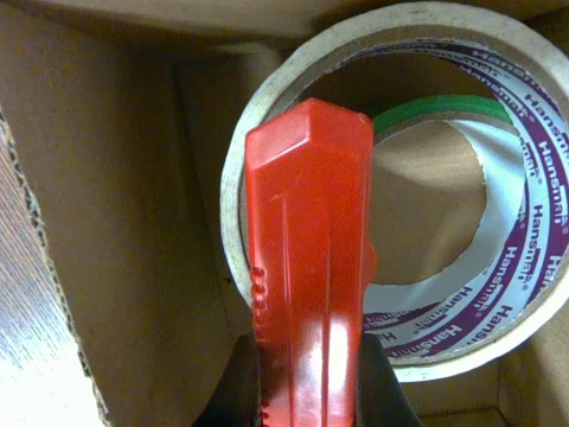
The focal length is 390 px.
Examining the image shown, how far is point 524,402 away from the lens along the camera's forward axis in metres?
0.172

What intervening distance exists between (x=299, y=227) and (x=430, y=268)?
121 mm

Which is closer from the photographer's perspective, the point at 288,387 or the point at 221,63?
the point at 288,387

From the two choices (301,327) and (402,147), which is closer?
(301,327)

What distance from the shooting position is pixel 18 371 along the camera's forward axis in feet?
0.615

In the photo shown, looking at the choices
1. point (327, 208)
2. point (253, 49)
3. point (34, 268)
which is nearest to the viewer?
point (327, 208)

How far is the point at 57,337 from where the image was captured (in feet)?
0.598

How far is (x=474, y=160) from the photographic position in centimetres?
15.7

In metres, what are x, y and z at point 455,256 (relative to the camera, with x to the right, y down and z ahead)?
(0.078, 0.020, 0.169)

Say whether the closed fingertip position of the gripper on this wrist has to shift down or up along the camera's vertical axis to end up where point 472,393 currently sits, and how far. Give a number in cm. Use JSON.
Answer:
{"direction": "down", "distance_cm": 5.9}

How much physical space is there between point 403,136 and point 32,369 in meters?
0.199

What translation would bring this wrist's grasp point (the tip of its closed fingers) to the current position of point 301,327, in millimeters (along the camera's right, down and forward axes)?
(-3, -12, -19)

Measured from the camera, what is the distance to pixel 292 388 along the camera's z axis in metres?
0.079

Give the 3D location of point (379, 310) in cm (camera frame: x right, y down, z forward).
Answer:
(4.1, 4.1, 16.1)

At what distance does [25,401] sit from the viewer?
19.2 cm

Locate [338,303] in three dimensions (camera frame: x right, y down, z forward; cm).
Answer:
(1.1, 1.7, 7.4)

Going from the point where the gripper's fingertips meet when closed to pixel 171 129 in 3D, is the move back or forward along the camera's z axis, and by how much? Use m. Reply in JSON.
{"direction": "forward", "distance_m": 0.049}

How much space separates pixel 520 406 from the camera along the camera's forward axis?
6.86 inches

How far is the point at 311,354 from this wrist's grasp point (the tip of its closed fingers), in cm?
2.0

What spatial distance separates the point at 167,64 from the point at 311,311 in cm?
11.2

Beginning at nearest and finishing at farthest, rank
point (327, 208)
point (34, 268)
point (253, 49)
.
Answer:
point (327, 208), point (253, 49), point (34, 268)

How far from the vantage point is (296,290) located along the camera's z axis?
0.074 metres

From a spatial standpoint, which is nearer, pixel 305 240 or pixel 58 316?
pixel 305 240

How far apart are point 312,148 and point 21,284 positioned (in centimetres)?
16.5

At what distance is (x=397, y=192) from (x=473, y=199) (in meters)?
0.034

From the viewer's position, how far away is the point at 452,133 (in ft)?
0.504
